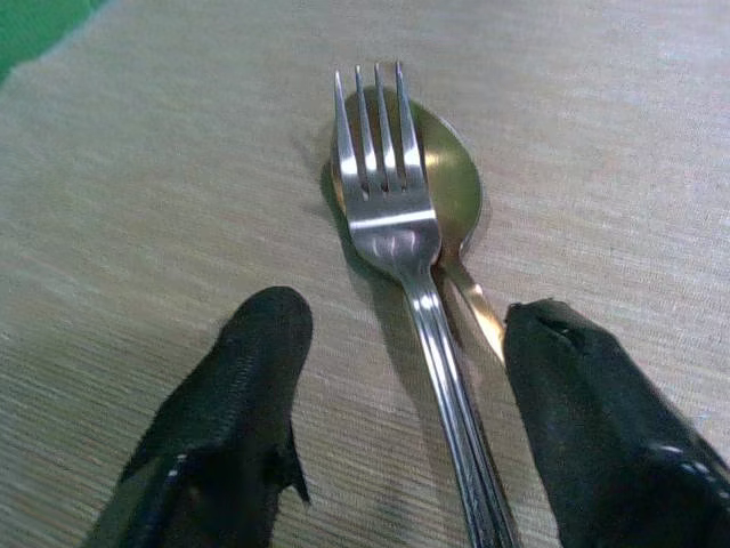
**Which is the far one, point (x=89, y=443) or point (x=560, y=35)?**
Point (x=560, y=35)

**Which is the far one, the fork located at (x=394, y=211) or point (x=167, y=83)?**
Point (x=167, y=83)

**Which is the far one, point (x=472, y=280) or point (x=528, y=114)?**
Point (x=528, y=114)

**In this photo, does the spoon located at (x=456, y=187) lie less than 200 millimeters from the point the shot was taken from? (Y/N)**
Y

**How far off is point (x=361, y=86) from whoever took this picture?**
161 millimeters

**In this picture, how far from the camera is point (x=440, y=193)?**
142 millimeters

**Straight-line distance, the spoon located at (x=456, y=187) to point (x=440, y=193)?**
5 millimeters

